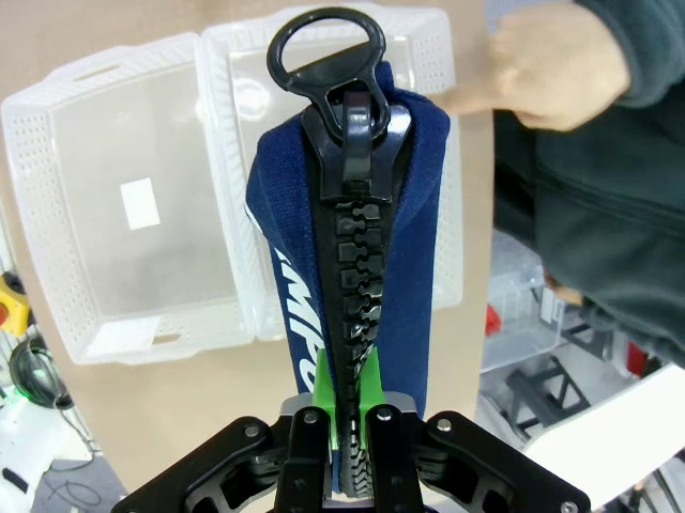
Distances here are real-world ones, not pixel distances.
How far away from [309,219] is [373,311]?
3.3 cm

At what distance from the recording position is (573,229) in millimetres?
395

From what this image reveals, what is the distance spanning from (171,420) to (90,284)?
219 mm

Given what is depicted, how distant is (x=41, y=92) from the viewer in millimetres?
259

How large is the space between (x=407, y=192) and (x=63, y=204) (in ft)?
1.334

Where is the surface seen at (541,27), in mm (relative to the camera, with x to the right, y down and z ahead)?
(127, -153, 194)

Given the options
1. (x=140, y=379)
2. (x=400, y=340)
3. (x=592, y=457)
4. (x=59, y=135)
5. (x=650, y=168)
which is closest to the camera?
(x=400, y=340)

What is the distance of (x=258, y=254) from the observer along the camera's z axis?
0.405 meters

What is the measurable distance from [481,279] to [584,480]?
77.8cm

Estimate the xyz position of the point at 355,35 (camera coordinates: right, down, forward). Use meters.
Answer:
(0.012, -0.226, 0.339)

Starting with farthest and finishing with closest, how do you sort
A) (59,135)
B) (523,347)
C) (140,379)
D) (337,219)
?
(523,347) > (140,379) > (59,135) > (337,219)

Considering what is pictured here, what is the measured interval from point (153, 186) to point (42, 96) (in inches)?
6.30

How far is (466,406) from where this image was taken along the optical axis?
549 mm

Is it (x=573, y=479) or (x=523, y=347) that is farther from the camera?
(x=523, y=347)

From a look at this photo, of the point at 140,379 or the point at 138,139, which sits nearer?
the point at 138,139

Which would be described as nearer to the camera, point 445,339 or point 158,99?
point 158,99

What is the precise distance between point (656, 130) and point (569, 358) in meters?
1.892

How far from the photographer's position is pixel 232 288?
16.49 inches

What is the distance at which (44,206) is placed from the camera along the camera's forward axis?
1.028 ft

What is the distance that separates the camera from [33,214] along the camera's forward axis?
29.5cm

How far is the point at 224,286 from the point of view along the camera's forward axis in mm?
417

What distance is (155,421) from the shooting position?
469 mm

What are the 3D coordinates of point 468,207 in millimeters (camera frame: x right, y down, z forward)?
(145, -65, 434)
